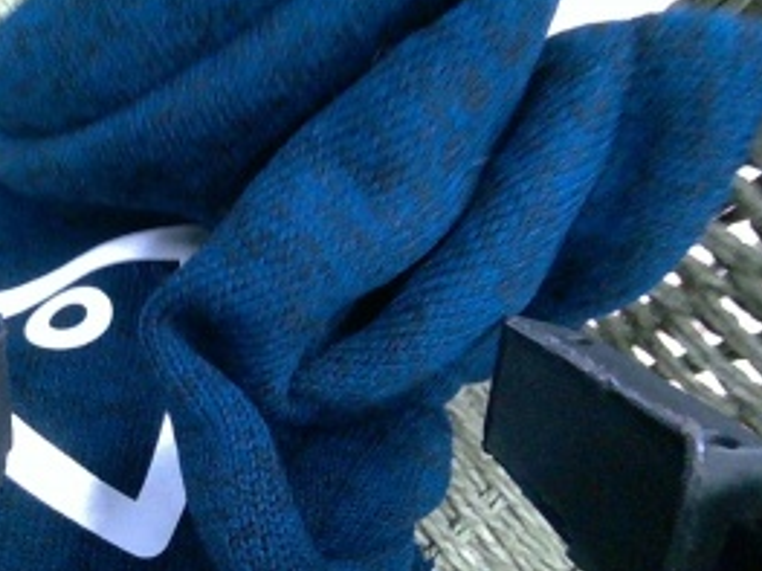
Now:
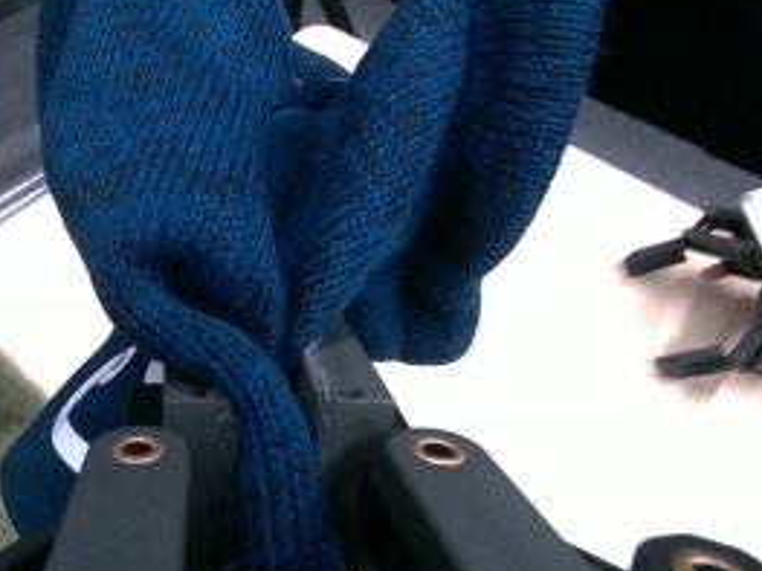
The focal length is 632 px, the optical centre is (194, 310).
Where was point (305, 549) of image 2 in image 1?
moved
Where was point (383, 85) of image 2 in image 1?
moved
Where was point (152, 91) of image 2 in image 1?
moved
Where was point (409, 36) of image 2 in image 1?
moved
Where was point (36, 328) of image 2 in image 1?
out of view
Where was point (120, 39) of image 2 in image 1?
moved
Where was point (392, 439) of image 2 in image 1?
on the gripper
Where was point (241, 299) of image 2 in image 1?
moved
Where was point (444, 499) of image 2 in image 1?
on the gripper
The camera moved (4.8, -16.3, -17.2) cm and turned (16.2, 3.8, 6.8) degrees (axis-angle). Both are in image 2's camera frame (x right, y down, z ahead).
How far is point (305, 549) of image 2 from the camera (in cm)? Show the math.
Same point in image 1: it moved, so can't triangulate
Depth ≈ 7.6 cm
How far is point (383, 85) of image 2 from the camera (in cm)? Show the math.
Same point in image 1: it moved, so can't triangulate
Depth ≈ 8.6 cm
